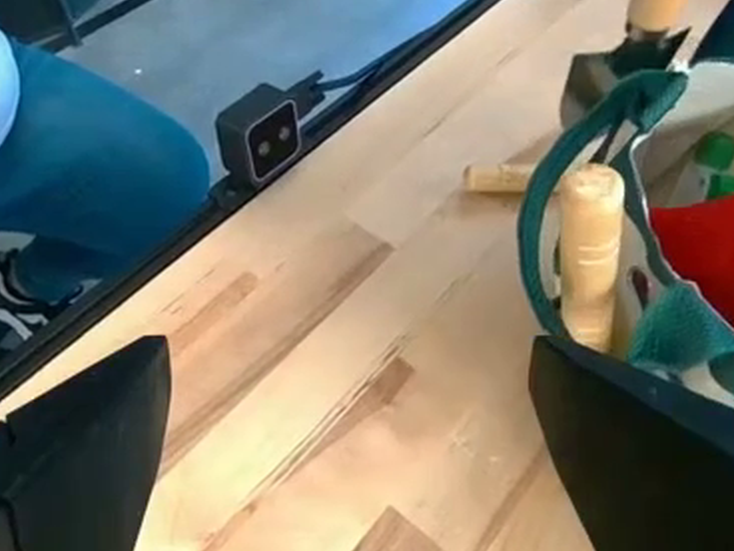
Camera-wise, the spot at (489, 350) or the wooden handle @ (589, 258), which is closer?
wooden handle @ (589, 258)
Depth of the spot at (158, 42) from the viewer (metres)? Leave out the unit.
1.892
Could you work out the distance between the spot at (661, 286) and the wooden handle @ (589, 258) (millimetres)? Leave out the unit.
22
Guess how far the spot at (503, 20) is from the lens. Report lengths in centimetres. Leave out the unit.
53.1
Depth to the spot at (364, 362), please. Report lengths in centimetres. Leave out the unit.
34.6
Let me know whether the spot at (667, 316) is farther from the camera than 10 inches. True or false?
false
